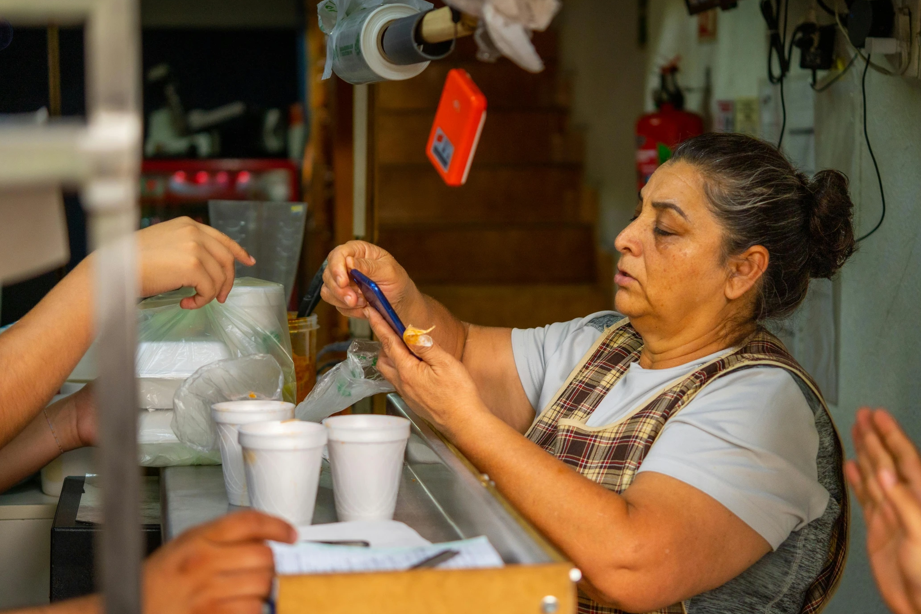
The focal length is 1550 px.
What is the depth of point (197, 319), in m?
2.023
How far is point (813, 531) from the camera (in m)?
1.781
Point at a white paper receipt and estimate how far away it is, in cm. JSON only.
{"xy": [377, 557], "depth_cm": 140.1}
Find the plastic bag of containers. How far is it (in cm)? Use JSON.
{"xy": [199, 349], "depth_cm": 200.2}
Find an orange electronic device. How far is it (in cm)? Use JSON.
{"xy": [456, 127], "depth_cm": 187.0}
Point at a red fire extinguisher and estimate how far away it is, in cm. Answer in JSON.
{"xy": [664, 126], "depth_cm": 306.7}
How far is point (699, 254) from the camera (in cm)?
189.1
